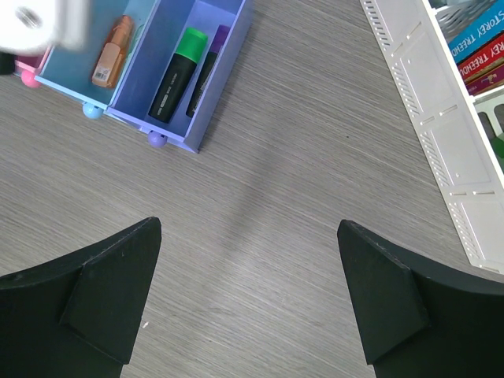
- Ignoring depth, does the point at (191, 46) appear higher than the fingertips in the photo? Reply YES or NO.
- YES.
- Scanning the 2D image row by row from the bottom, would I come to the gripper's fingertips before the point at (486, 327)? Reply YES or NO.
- NO.
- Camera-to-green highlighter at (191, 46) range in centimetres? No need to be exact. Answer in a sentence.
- From where the picture was taken, the green highlighter at (191, 46) is about 33 cm away.
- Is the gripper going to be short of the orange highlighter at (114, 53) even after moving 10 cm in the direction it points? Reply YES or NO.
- YES.
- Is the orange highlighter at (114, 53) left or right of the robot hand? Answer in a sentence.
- To grasp the orange highlighter at (114, 53), the jaws have to slide left.
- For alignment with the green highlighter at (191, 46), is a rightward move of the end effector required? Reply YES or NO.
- NO.
